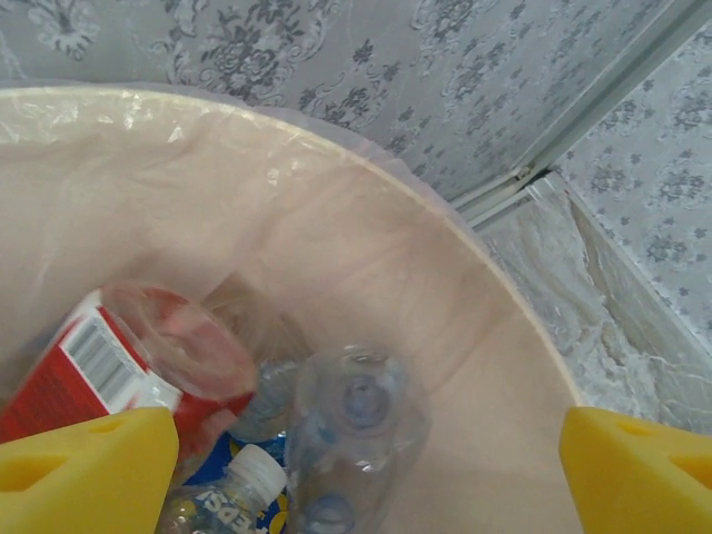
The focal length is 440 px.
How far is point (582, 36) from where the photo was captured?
351 millimetres

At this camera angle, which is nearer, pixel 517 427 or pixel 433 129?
pixel 517 427

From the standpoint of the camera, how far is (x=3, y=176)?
0.429ft

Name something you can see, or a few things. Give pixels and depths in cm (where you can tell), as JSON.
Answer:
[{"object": "binned bottles", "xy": [356, 417]}, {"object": "bin", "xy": [478, 290], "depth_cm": 14.5}]

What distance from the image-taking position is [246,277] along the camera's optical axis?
0.693 ft

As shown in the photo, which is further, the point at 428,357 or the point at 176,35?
the point at 428,357

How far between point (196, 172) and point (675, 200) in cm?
57.4

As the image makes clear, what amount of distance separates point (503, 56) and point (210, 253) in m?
0.236

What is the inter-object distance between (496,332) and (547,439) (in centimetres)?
3.7

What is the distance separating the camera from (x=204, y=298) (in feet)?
0.705

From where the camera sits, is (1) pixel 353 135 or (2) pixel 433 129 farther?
(2) pixel 433 129

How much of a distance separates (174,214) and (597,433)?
0.524 feet

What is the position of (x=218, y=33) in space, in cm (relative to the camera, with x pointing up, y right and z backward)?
(8.0, -4.9, -14.7)

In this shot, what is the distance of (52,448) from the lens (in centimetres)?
7.1

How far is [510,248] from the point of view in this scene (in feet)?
1.744

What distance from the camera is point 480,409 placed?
16.2cm

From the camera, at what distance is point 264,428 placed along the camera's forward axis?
25.4cm

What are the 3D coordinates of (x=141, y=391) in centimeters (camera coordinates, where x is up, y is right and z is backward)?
(-4.1, -7.3, -14.4)
